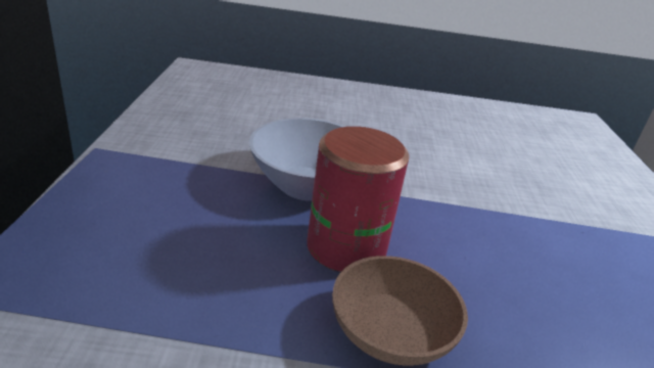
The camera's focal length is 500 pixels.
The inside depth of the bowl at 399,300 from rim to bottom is 0.025 m.
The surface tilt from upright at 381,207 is 0 deg.
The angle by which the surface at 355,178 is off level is 90 deg.
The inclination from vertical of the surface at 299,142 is 35 deg.
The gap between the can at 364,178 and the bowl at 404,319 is 0.012 m.
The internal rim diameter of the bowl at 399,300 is 0.093 m.
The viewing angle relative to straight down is 58 deg.
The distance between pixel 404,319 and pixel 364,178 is 0.114 m.
